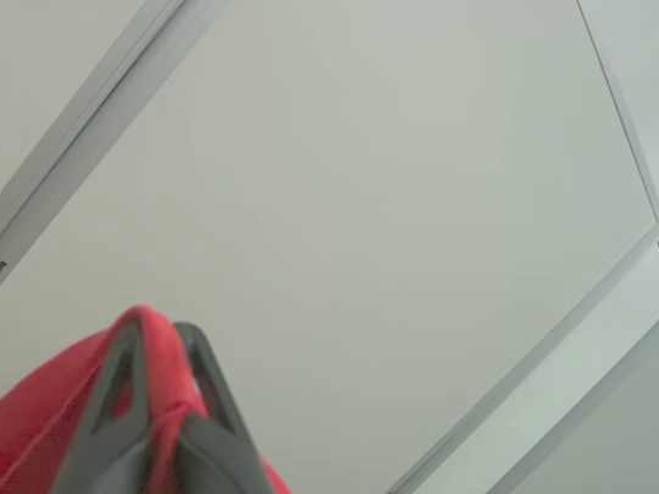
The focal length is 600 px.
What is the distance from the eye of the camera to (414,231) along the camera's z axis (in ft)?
3.199

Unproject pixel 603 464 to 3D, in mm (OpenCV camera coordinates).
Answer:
(530, 431, 1286)

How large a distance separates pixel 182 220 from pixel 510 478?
106.0 cm

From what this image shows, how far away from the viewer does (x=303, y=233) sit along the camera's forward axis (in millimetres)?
844

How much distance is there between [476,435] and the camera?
4.306ft

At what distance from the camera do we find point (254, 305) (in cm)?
84.5

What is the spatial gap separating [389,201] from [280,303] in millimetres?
215

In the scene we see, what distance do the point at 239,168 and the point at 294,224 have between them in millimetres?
127

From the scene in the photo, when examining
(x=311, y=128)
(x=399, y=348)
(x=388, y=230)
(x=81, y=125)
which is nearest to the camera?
(x=81, y=125)

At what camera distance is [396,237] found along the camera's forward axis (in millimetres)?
955

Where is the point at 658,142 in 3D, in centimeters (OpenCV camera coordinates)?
(56.9, -18.1, 123.5)

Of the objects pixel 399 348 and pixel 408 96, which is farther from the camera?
pixel 399 348

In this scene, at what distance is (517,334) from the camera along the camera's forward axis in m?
1.260

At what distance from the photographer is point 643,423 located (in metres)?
1.294

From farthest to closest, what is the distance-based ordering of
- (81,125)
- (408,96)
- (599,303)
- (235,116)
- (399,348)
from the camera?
(599,303)
(399,348)
(408,96)
(235,116)
(81,125)

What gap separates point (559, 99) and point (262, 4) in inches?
21.63

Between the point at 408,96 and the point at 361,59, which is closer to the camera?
the point at 361,59

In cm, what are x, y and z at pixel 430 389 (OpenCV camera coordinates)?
(18.7, 27.1, 118.2)

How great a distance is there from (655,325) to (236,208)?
109.1cm

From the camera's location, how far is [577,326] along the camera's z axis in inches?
52.99

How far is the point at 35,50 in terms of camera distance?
54.3cm

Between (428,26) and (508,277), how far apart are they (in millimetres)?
506

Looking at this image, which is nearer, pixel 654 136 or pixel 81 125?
pixel 81 125
